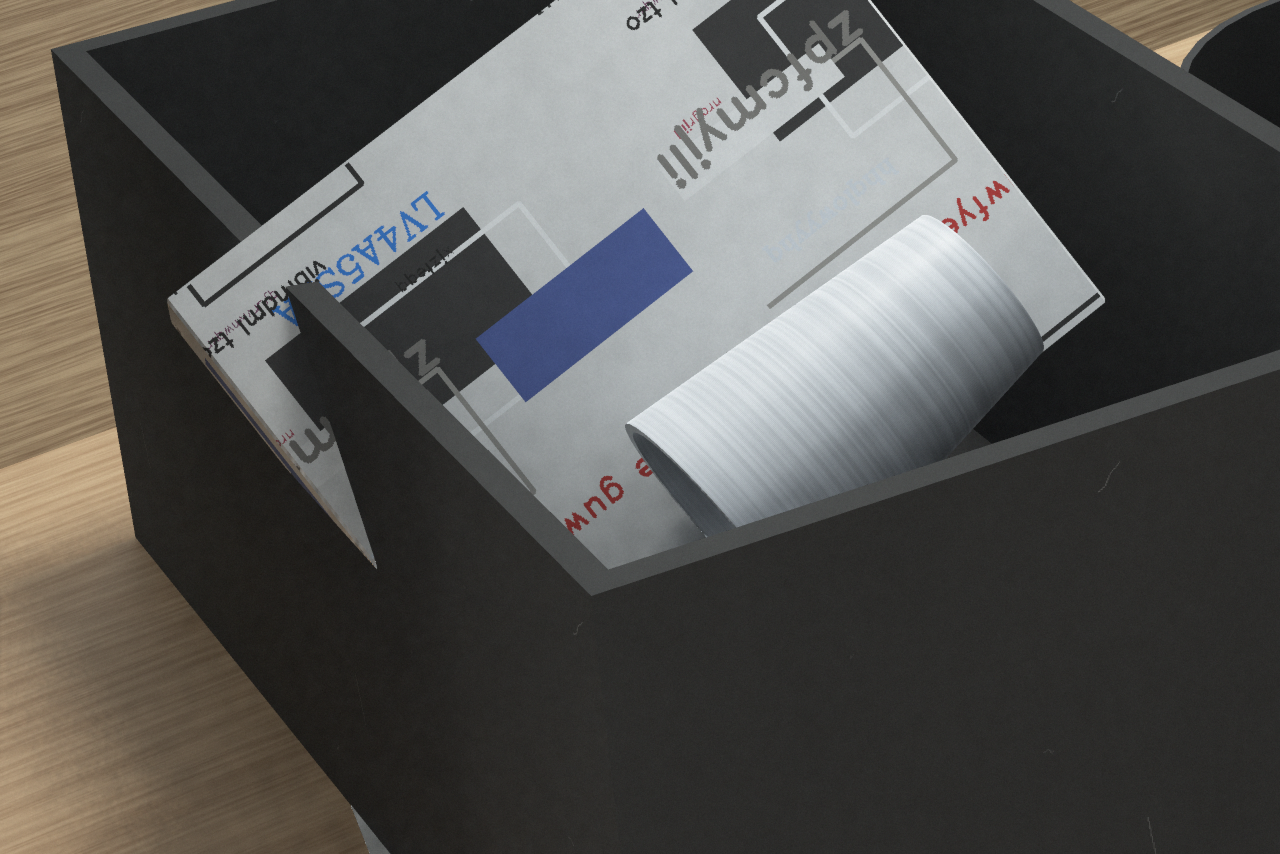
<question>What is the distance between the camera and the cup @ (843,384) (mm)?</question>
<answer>1037 millimetres or so.</answer>
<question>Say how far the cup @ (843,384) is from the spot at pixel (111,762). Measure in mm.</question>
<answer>It's about 289 millimetres.</answer>
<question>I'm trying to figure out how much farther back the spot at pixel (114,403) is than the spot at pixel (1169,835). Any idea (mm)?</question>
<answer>About 252 millimetres.</answer>
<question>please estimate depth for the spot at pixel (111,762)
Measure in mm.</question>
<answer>The camera is 1209 millimetres from the spot at pixel (111,762).</answer>
